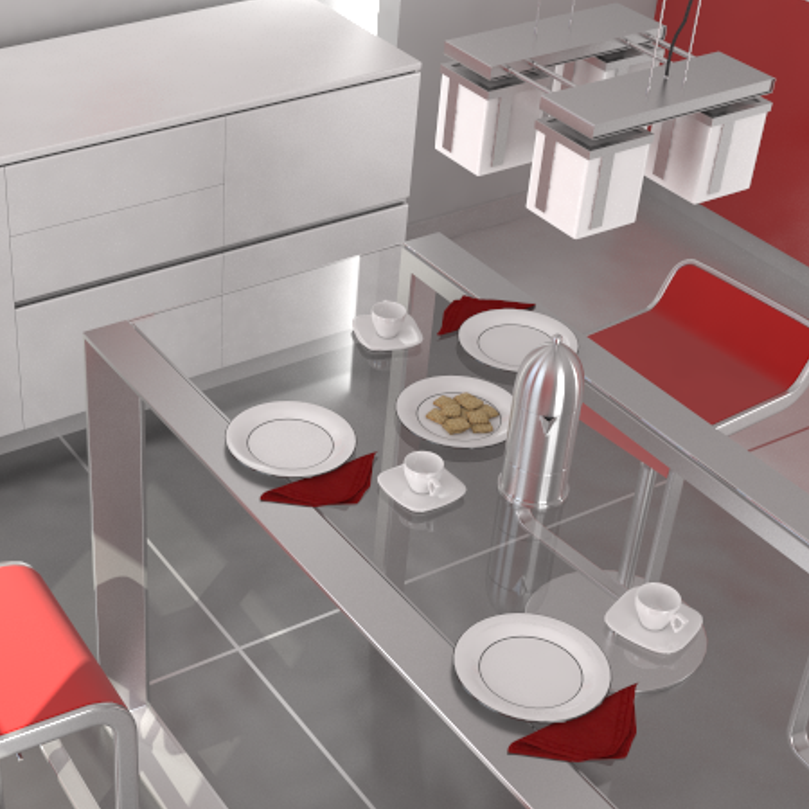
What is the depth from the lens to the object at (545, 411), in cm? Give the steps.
Edge pixels: (557, 336), (530, 508)
True size across the view ≈ 26.9 cm
Apparent size = √((557 − 530)² + (508 − 336)²) = 174 px
Focal length ≈ 1590 px
Depth = focal length × true size / apparent size = 1590 × 26.9 / 174 = 245.8 cm
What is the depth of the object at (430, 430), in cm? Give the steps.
Edge pixels: (396, 406), (510, 416)
True size across the view ≈ 19.3 cm
Apparent size = √((510 − 396)² + (416 − 406)²) = 114 px
Depth = focal length × true size / apparent size = 1590 × 19.3 / 114 = 269.2 cm
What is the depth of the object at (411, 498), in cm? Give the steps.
Edge pixels: (376, 481), (466, 489)
True size across the view ≈ 14.3 cm
Apparent size = √((466 − 376)² + (489 − 481)²) = 90 px
Depth = focal length × true size / apparent size = 1590 × 14.3 / 90 = 252.6 cm
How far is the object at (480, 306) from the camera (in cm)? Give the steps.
Edge pixels: (437, 334), (535, 304)
True size across the view ≈ 18.9 cm
Apparent size = √((535 − 437)² + (334 − 304)²) = 102 px
Depth = focal length × true size / apparent size = 1590 × 18.9 / 102 = 294.6 cm
